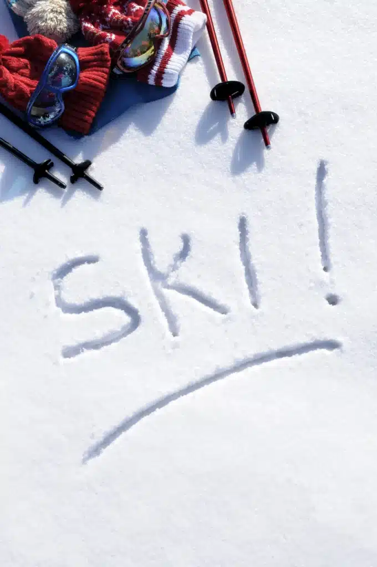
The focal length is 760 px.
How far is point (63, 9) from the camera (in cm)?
149.3
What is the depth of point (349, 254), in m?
1.476
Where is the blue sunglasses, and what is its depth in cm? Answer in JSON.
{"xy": [53, 87], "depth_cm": 144.9}
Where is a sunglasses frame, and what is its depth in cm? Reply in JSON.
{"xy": [52, 89], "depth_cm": 145.1}
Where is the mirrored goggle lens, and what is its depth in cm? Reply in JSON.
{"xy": [146, 40], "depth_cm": 147.6}
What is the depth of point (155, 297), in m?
1.477
